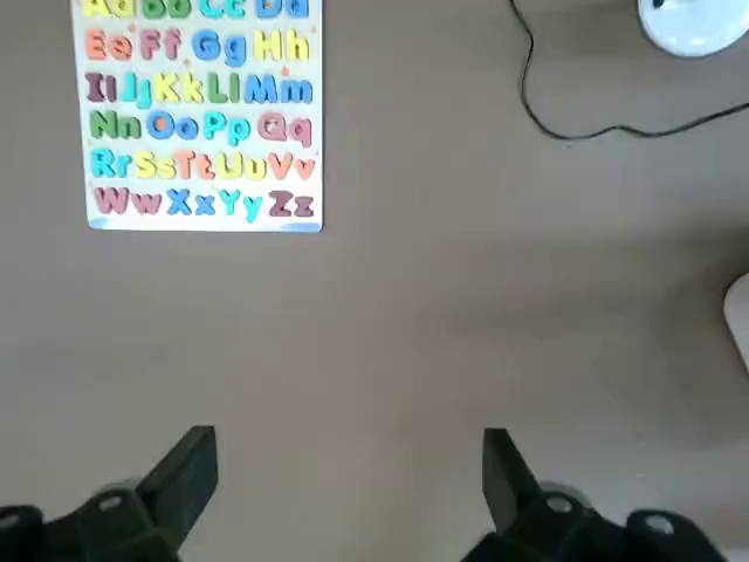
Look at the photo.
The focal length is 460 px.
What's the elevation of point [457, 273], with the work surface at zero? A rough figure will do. ~0 inches
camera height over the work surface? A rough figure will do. ~23 inches
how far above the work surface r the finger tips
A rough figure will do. ~17 inches
